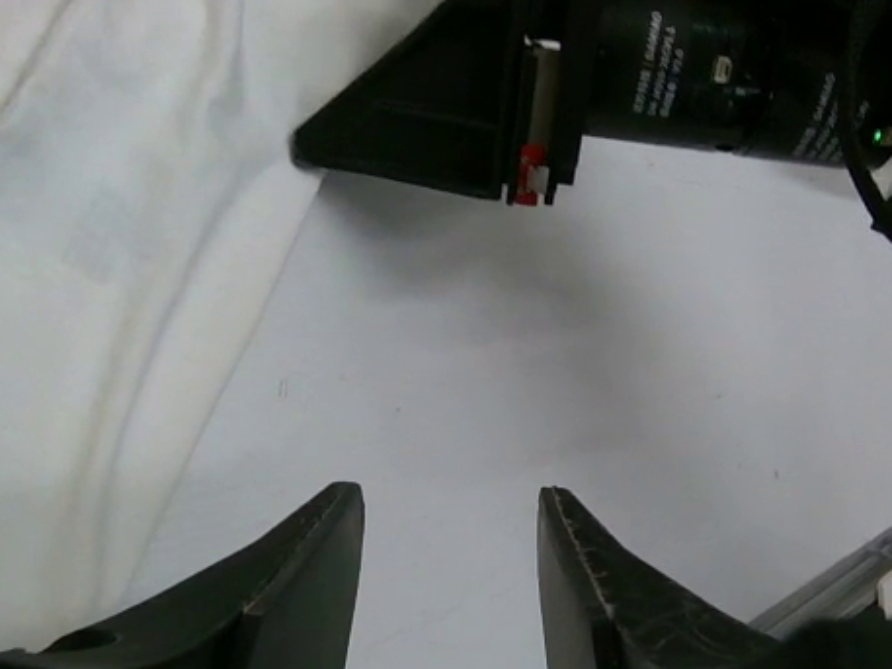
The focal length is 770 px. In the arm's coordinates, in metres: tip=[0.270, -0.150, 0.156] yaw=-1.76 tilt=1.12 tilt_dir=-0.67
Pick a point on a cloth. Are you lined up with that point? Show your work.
Cloth: pixel (88, 199)
Where the gripper would land if lowered straight down: (167, 479)
Gap right in the picture ~ -0.027 m
Gap up in the picture ~ 0.088 m
Picture right, in the arm's axes = (cos(yaw), sin(yaw)) = (cos(-1.76), sin(-1.76)) = (-0.188, -0.982)
Picture up, in the arm's axes = (-sin(yaw), cos(yaw)) = (0.982, -0.188)
Move = gap right * picture right + gap up * picture up = -0.027 * (-0.188, -0.982) + 0.088 * (0.982, -0.188) = (0.091, 0.010) m
Target = tip + move = (0.270, -0.150) + (0.091, 0.010) = (0.361, -0.140) m
Length of the move = sqrt(0.091**2 + 0.010**2) = 0.092 m
Lined up (within 0.02 m)? 0.092 >= 0.02, so no
